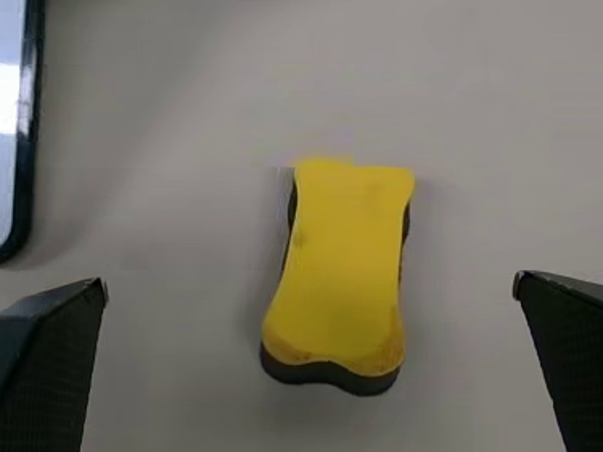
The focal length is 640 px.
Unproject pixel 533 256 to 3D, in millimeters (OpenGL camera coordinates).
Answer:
(70, -9, -201)

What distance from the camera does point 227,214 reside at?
208 mm

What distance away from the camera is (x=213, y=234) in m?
0.205

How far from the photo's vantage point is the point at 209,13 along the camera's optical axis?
0.236 metres

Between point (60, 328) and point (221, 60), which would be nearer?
point (60, 328)

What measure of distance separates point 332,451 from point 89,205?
11.0cm

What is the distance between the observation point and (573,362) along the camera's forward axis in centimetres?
9.1

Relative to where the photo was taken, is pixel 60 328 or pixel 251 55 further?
pixel 251 55

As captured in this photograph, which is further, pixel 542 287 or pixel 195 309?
pixel 195 309

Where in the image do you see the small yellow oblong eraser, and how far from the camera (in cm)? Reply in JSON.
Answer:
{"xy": [338, 269], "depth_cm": 18.3}

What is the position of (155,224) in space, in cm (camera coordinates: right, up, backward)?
(-4.8, 0.0, -20.5)

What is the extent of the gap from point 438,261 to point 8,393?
0.155m

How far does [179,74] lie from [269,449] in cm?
13.4

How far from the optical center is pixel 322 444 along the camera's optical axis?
6.76 inches

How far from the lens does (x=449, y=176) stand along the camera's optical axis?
21.7 centimetres

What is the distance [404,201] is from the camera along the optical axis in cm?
19.5

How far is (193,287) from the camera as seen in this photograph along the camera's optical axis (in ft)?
0.640

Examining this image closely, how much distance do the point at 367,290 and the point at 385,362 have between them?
0.068 ft
